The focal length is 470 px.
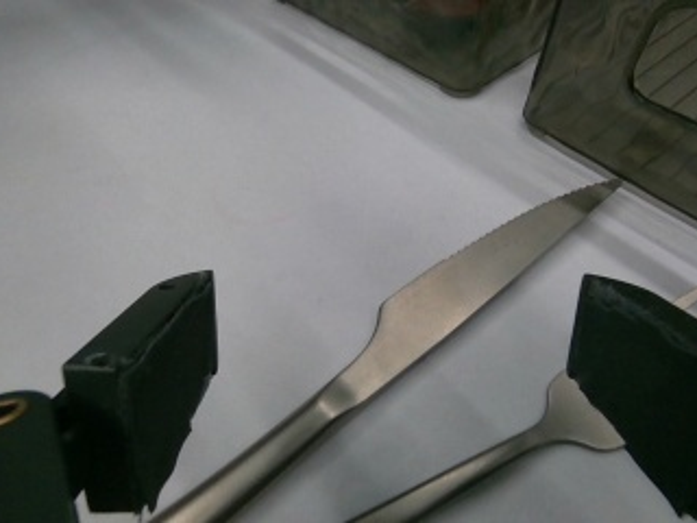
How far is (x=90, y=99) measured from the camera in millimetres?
226

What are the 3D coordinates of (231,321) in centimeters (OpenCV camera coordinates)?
(-3.6, 1.9, 14.7)

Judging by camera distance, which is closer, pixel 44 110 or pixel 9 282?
pixel 9 282

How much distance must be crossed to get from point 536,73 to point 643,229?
68mm

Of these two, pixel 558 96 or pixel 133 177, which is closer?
pixel 558 96

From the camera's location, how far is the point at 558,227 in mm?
156

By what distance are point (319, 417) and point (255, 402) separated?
0.064 ft

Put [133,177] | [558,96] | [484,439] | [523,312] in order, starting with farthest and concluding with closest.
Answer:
1. [133,177]
2. [558,96]
3. [523,312]
4. [484,439]

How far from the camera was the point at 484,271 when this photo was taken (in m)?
0.15

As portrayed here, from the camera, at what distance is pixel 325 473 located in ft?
0.39

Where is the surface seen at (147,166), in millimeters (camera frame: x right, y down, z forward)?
(-83, -39, 194)

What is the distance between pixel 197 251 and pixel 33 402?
4.24 inches

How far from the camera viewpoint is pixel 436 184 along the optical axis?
0.581 ft

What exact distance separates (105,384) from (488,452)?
0.09 meters

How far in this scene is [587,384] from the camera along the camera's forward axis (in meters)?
0.09

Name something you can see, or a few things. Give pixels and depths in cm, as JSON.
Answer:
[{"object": "fork", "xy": [580, 419], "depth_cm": 12.3}, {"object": "knife", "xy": [473, 271], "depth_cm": 14.8}]

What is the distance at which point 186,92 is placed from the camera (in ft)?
0.73

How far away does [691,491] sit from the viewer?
6.5 centimetres
